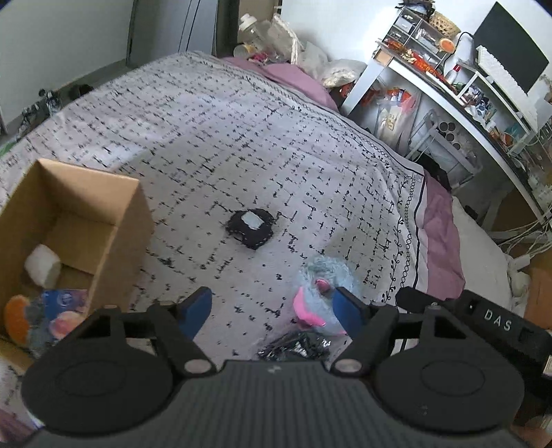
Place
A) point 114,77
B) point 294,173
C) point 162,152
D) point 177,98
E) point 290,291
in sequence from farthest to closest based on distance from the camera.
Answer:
point 114,77, point 177,98, point 294,173, point 162,152, point 290,291

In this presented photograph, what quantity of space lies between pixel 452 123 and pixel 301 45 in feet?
2.088

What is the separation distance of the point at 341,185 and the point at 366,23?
831 mm

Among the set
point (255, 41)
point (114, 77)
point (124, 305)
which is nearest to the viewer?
point (124, 305)

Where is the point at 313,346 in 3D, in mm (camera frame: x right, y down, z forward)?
(42, 121, 246)

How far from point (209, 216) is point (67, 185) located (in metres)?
0.184

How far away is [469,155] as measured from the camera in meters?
0.817

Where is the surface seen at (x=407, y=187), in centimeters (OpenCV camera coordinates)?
(31.6, -10.0, 54.0)

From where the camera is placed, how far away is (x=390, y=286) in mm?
360

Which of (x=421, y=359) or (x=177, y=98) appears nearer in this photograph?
(x=421, y=359)

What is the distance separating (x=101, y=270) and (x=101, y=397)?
149mm

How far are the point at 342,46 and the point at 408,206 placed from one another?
77.5cm

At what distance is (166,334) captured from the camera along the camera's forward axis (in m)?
0.073

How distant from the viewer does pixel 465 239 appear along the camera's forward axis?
54.2cm

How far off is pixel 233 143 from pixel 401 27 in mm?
765

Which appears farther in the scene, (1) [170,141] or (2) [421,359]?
(1) [170,141]

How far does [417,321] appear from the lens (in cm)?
8.2

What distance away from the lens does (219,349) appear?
0.238 m

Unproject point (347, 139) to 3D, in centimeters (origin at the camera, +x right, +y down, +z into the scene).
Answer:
(16.9, -20.7, 54.1)

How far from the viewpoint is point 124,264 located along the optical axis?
201mm

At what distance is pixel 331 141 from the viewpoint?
1.694 feet

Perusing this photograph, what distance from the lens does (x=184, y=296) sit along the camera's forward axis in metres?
0.257

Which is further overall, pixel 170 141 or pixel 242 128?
pixel 242 128
